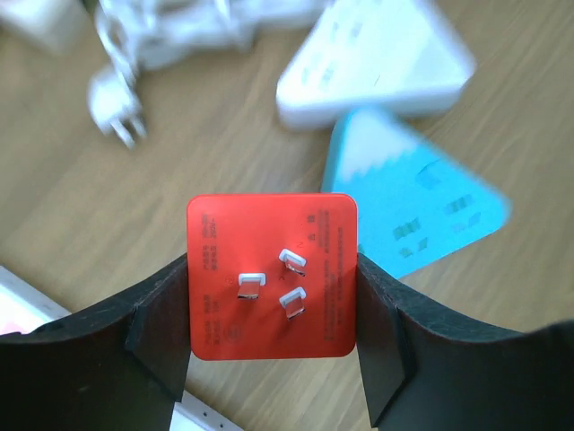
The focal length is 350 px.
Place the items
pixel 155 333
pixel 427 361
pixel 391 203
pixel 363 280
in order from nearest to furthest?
pixel 427 361
pixel 155 333
pixel 363 280
pixel 391 203

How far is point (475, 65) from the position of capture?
300mm

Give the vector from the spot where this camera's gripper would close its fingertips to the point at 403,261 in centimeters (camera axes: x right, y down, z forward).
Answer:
(8.3, 1.2, 8.8)

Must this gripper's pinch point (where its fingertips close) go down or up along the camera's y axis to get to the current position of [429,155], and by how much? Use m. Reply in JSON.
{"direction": "up", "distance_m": 0.061}

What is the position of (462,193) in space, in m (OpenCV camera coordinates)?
(0.120, -0.019, 0.243)

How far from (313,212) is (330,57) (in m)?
0.178

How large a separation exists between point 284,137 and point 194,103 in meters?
0.077

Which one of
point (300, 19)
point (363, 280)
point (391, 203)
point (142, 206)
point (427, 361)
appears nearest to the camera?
point (427, 361)

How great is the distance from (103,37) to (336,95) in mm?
179

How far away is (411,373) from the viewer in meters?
0.073

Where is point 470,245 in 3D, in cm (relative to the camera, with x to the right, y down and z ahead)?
(14.2, 2.0, 27.4)

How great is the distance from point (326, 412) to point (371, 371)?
0.166 meters

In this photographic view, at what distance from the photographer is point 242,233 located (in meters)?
0.121

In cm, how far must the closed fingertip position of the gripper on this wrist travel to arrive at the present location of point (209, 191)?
13.6

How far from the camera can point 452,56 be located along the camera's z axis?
24.5 centimetres

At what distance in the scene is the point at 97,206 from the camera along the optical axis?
26.0 centimetres

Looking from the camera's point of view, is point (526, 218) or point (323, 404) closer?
point (323, 404)

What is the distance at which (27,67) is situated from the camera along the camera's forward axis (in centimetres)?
27.4

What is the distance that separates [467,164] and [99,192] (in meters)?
0.291

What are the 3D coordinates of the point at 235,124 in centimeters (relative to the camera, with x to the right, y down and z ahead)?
(-4.3, -7.6, 27.8)

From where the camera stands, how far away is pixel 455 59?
24.4 centimetres

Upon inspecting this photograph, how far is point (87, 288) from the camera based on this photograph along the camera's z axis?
25.1 centimetres

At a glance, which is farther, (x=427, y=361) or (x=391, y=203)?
(x=391, y=203)

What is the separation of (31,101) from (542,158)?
0.414 meters

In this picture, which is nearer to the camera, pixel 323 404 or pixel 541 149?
pixel 323 404

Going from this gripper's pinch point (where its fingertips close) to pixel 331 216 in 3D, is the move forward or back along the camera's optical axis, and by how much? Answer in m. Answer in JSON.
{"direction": "back", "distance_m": 0.027}

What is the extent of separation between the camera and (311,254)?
12.3 centimetres
